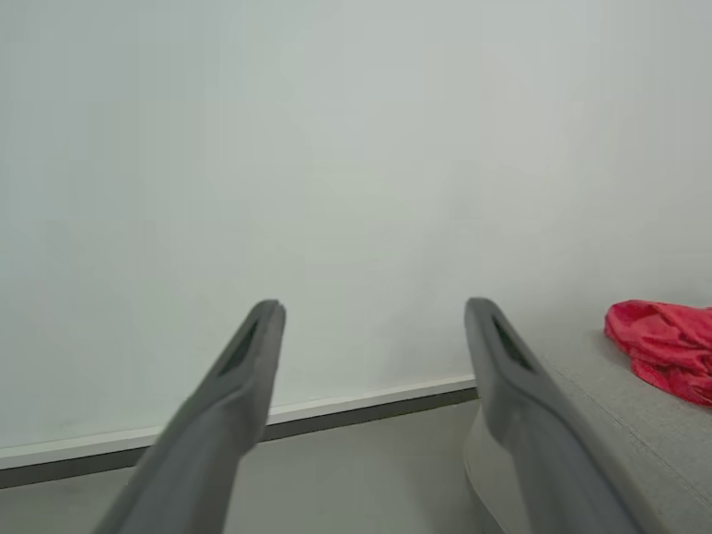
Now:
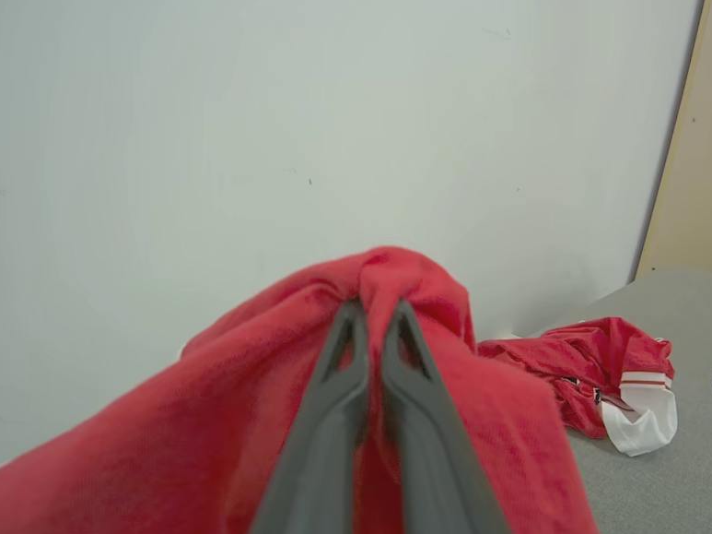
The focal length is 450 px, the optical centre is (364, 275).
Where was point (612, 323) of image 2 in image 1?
out of view
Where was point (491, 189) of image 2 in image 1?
[664, 153]
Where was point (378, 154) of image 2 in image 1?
[558, 79]
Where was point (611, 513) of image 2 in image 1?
out of view
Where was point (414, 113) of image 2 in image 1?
[608, 43]
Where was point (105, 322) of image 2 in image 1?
[262, 183]
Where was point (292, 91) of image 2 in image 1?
out of view
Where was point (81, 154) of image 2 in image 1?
[281, 5]
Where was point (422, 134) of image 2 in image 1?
[610, 68]
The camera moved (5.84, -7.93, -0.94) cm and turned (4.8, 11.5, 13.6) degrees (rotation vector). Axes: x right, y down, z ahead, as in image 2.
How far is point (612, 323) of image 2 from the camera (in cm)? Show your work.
In image 1: out of view, so can't triangulate
Depth by eye: about 54.6 cm
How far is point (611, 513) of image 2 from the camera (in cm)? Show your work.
In image 1: out of view, so can't triangulate
Depth by eye: about 44.5 cm
